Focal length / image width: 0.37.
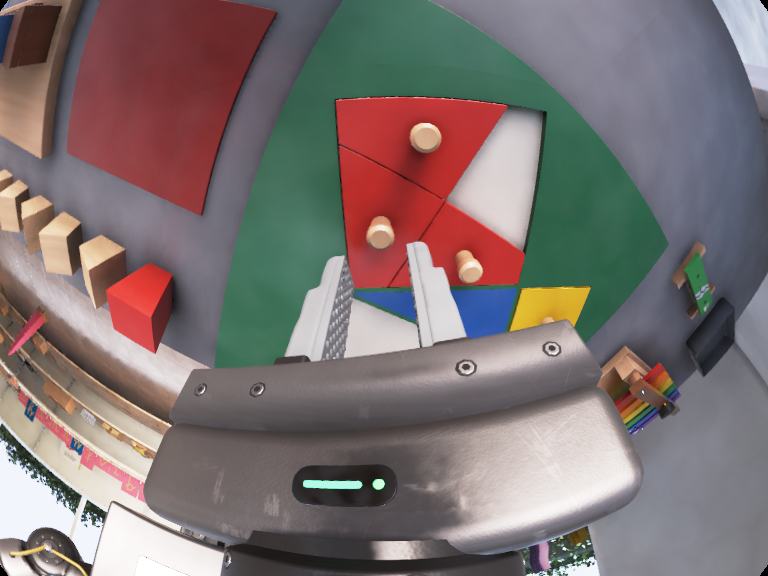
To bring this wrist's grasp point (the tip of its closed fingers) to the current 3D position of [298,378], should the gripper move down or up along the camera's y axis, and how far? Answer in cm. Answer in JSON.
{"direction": "down", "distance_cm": 3.4}

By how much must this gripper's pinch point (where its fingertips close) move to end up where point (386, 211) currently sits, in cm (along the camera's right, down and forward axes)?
(0.4, -3.2, 1.0)

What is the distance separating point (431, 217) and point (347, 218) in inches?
1.96

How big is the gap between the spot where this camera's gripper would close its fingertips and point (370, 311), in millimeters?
67

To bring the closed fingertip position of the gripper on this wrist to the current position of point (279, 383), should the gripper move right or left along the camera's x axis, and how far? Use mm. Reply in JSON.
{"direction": "left", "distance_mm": 23}

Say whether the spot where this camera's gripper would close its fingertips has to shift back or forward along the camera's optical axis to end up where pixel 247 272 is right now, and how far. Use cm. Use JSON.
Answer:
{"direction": "forward", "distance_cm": 3.4}

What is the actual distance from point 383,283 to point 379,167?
77mm

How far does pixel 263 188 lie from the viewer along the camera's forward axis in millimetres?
153

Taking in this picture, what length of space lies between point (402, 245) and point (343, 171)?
0.058 m

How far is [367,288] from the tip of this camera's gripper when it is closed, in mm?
45

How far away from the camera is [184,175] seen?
156 mm

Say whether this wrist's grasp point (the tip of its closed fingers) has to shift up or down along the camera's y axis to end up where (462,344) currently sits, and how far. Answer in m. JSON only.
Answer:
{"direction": "down", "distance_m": 0.025}

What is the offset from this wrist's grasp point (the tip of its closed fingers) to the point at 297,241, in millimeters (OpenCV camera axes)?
(-52, -17, 21)

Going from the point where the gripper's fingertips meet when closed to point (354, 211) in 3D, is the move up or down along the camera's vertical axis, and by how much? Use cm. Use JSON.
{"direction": "up", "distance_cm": 3.3}

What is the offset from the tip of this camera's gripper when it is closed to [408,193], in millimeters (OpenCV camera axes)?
(17, -42, 4)

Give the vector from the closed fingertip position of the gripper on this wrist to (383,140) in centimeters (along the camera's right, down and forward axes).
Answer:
(0.2, -6.7, -1.3)

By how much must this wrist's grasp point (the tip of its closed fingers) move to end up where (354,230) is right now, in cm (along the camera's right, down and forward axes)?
(-1.5, -2.3, 1.7)

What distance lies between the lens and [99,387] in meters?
1.508

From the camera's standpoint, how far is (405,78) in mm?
120

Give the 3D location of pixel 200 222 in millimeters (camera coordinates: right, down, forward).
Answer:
(-138, -49, 180)
